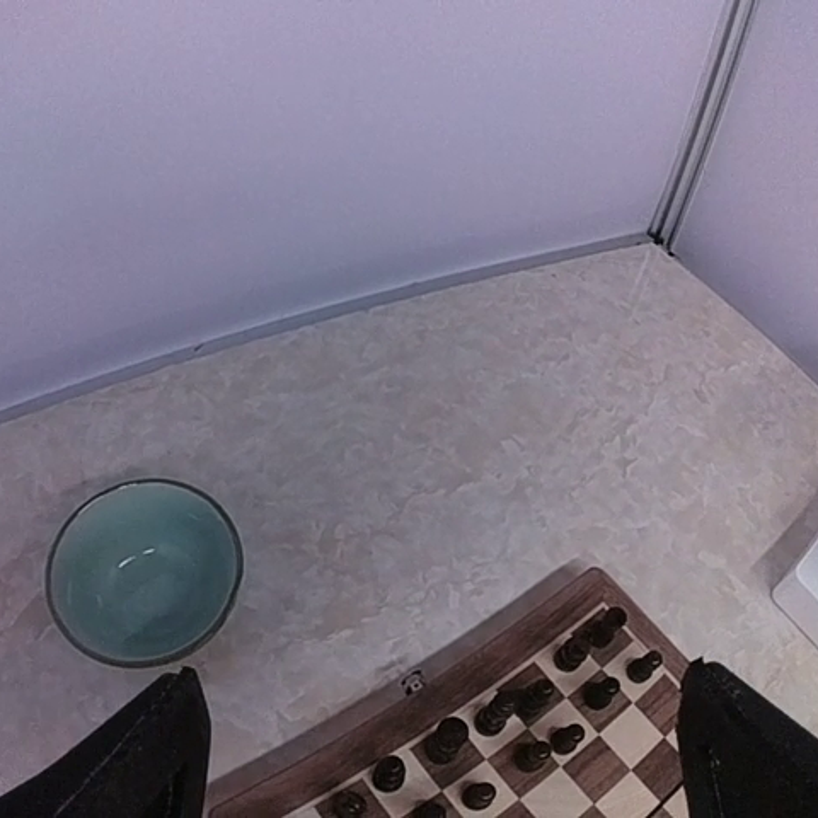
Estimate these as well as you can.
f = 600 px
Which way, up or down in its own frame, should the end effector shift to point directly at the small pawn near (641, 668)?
Down.
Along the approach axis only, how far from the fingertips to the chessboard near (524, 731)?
Approximately 131 mm.
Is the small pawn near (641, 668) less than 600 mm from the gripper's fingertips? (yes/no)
Yes.
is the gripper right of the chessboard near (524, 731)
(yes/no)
No.
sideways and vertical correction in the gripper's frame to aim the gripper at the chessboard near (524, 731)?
Right by 51 mm; down by 209 mm.
